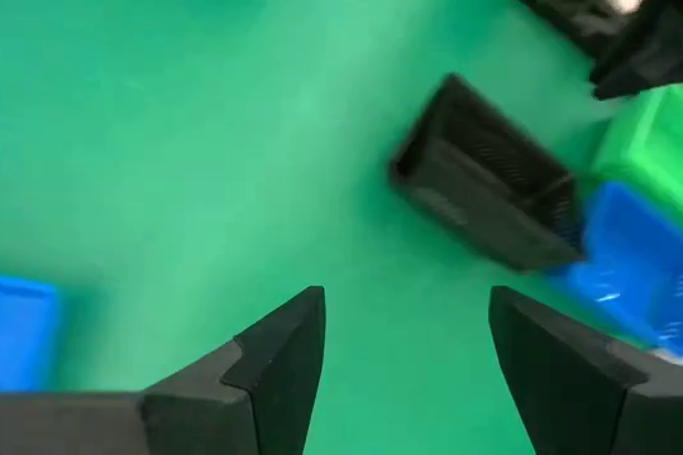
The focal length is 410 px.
Pushing the black basket at pixel (x=469, y=195) rightward: does that bring it nearer the image centre?
no

To slide the black basket at pixel (x=469, y=195) toward the centre of the photo, which side of it should you push on, left or right?
right

